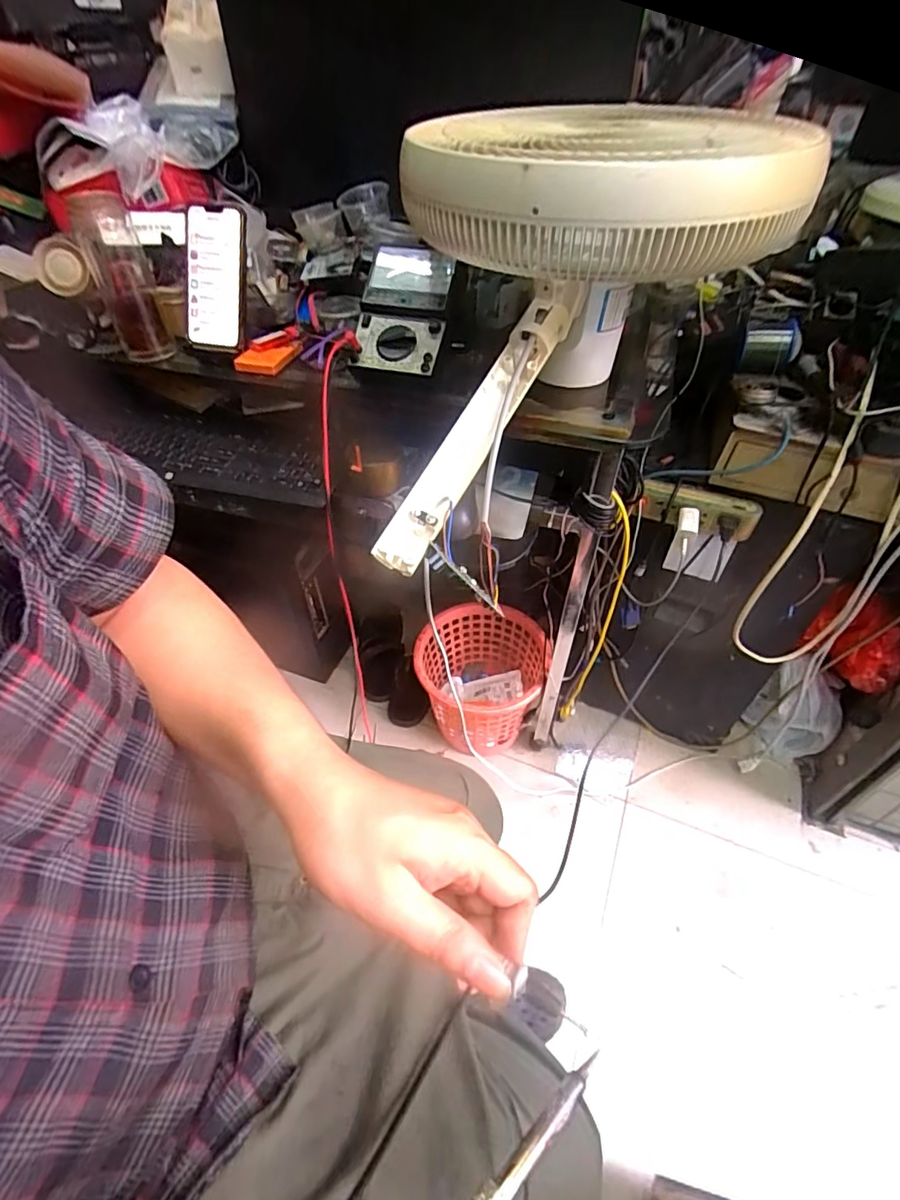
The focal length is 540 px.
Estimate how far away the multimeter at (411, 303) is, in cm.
62.3
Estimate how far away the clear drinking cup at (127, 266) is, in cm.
67.3
